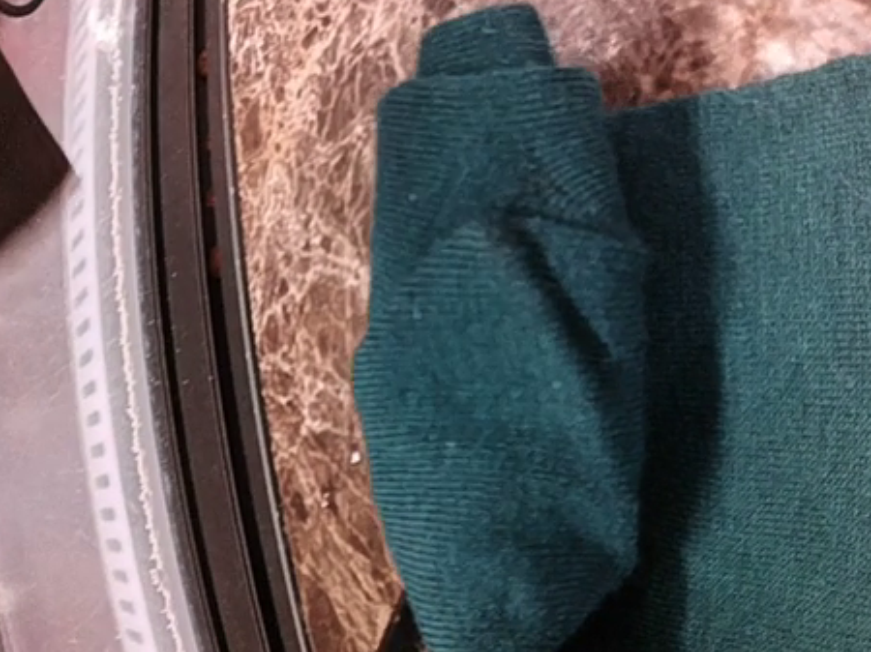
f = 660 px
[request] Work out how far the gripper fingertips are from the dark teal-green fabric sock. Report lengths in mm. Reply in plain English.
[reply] Estimated at 43 millimetres.
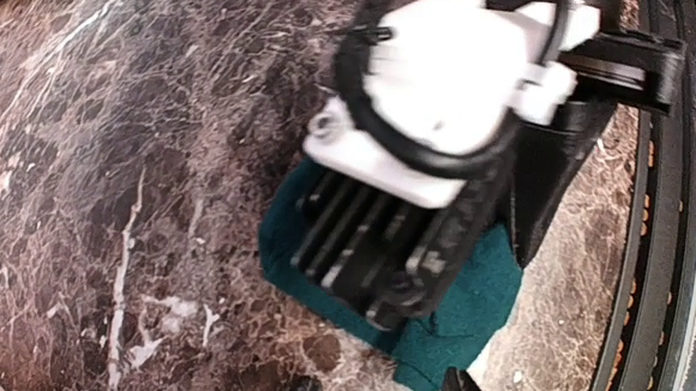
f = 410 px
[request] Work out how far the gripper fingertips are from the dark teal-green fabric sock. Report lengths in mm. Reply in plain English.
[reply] Estimated at 61 millimetres.
